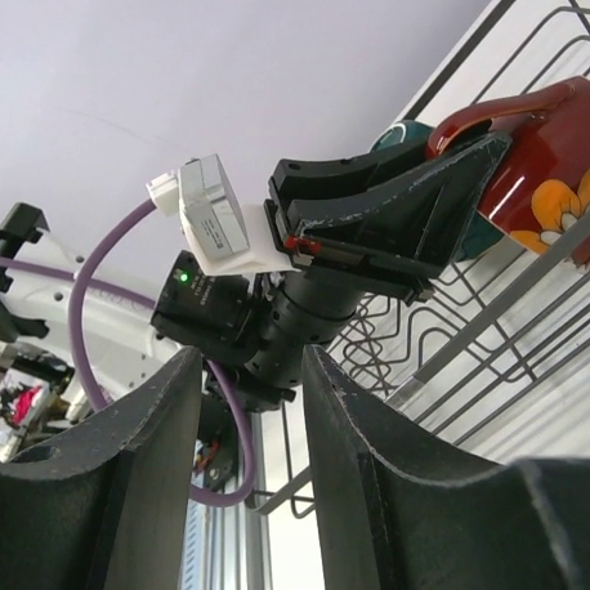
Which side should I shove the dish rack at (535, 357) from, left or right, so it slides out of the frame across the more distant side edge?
right
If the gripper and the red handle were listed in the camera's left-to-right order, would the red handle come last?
yes
